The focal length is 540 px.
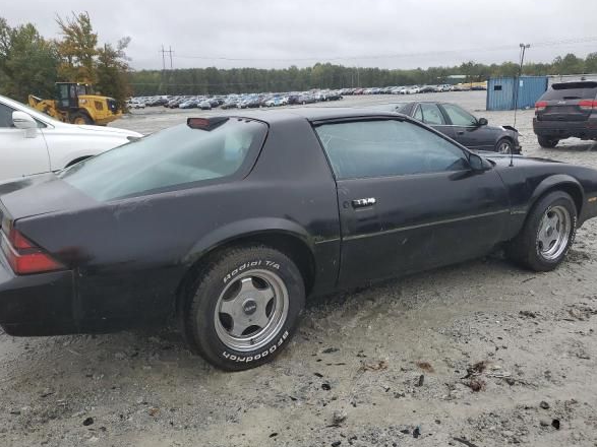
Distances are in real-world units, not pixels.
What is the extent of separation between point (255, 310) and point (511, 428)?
141 cm

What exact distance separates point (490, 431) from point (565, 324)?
142 cm

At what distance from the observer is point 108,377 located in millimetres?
2990

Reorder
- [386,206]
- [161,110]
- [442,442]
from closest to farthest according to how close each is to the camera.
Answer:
[442,442] → [386,206] → [161,110]

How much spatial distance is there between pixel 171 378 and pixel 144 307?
0.49 meters

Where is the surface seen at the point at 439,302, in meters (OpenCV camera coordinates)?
(1.02, 0.57, 3.95)

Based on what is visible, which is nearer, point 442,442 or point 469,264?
point 442,442

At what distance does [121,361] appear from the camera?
316 cm

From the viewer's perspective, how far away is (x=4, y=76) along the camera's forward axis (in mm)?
59887

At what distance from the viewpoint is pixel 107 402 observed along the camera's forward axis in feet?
9.04

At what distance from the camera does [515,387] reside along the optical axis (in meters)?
2.84

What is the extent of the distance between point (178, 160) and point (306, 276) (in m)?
1.03

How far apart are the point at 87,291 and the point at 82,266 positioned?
0.41ft

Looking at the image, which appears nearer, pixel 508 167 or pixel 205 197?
pixel 205 197

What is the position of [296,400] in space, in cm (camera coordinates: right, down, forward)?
(-1, 91, 276)

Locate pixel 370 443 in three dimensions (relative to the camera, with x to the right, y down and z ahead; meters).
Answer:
(0.32, 0.99, 2.43)

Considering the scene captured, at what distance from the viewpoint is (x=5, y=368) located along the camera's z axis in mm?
3102

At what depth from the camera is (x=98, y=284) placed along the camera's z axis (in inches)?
103

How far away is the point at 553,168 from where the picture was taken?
4.46 m

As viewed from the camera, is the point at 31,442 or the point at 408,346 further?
the point at 408,346

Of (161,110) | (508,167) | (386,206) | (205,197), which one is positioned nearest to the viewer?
(205,197)

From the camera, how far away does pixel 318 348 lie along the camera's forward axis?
3.30 meters

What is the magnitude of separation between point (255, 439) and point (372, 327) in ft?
4.32
